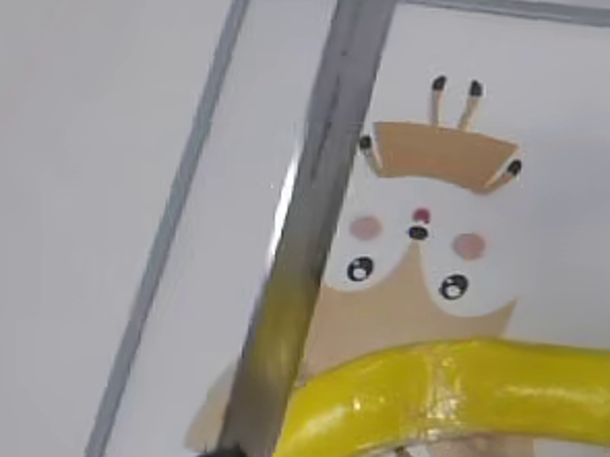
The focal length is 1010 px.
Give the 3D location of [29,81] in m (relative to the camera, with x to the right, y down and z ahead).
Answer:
(-0.122, -0.066, 0.476)

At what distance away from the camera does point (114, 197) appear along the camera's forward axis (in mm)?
445

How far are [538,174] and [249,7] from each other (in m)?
0.150

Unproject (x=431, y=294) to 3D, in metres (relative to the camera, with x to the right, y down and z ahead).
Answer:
(0.048, 0.025, 0.384)

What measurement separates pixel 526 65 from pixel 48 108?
0.698ft

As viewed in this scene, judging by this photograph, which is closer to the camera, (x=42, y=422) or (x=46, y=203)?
(x=42, y=422)

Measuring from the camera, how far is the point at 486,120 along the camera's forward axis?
398mm

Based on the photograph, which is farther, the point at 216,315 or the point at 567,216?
the point at 216,315

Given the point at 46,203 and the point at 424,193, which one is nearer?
the point at 424,193

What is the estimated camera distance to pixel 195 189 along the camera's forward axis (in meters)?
0.431

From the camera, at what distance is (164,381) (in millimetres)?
410

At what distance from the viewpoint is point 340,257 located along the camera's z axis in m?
0.401

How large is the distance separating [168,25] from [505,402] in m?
0.232

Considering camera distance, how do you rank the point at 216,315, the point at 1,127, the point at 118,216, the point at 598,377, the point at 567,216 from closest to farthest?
the point at 598,377, the point at 567,216, the point at 216,315, the point at 118,216, the point at 1,127

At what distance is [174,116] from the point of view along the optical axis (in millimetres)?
446

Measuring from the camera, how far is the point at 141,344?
0.418 m

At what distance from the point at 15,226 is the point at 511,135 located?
0.714 feet

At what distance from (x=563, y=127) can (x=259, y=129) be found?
126 millimetres

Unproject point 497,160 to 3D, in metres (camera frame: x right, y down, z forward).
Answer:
(0.075, -0.027, 0.391)

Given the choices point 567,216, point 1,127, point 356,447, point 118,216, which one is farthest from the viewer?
point 1,127

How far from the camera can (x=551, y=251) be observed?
374mm

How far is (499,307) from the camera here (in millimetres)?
375

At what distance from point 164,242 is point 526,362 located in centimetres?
16.5
